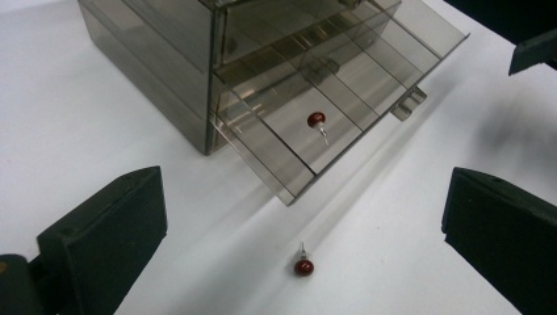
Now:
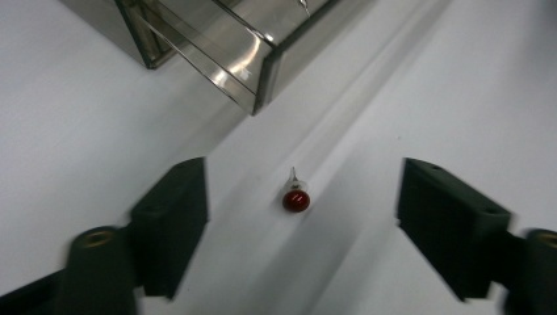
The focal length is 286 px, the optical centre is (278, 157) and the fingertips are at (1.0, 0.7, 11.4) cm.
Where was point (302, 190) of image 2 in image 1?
[309, 260]
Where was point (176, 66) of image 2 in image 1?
[225, 154]
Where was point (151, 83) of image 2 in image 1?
[203, 166]
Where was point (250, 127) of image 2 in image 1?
[273, 208]
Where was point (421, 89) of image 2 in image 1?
[394, 193]
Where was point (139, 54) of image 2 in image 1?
[204, 146]
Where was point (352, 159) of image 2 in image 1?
[344, 240]
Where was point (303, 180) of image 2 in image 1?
[309, 252]
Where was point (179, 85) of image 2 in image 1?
[224, 169]
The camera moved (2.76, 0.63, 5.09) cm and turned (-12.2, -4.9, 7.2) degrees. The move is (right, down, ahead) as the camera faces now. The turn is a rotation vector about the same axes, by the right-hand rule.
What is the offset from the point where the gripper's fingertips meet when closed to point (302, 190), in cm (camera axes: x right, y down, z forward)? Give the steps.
Same point in image 1: (309, 260)
Lens distortion: small
Corrected for the turn = (309, 260) rotated by (12.2, 4.9, -7.2) degrees = (340, 190)
Parallax in x = 340 - 302 = 38 px
Pixels from centre = 340 - 278 = 62 px
Depth = (focal length * move right - pixels from centre * move ahead) / parallax = (286 * 2.76 - 62 * 5.09) / 38 = (789.36 - 315.58) / 38 = 473.78 / 38 = 12.5 cm
Right of the camera = (x - centre x) * depth / focal length = (302 - 278) * 12.5 / 286 = 1.0 cm
Down from the camera = (y - centre y) * depth / focal length = (190 - 157) * 12.5 / 286 = 1.4 cm
From the fingertips = (right, down, depth) - fingertips = (1.0, 1.4, 12.5) - (1.0, 0.7, 11.4) = (0.0, 0.7, 1.1) cm
Would closing now pinch that exact spot? maybe
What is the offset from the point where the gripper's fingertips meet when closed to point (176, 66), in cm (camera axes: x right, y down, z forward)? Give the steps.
Same point in image 1: (225, 154)
Lens distortion: small
Corrected for the turn = (225, 154) rotated by (12.2, 4.9, -7.2) degrees = (245, 98)
Parallax in x = 245 - 176 = 69 px
Pixels from centre = 245 - 278 = -33 px
Depth = (focal length * move right - pixels from centre * move ahead) / parallax = (286 * 2.76 - (-33) * 5.09) / 69 = (789.36 - (-167.97)) / 69 = 957.33 / 69 = 13.9 cm
Right of the camera = (x - centre x) * depth / focal length = (176 - 278) * 13.9 / 286 = -5.0 cm
Down from the camera = (y - centre y) * depth / focal length = (66 - 157) * 13.9 / 286 = -4.4 cm
From the fingertips = (right, down, depth) - fingertips = (-5.0, -4.4, 13.9) - (1.0, 0.7, 11.4) = (-6.0, -5.1, 2.5) cm
Would closing now pinch that exact spot? no
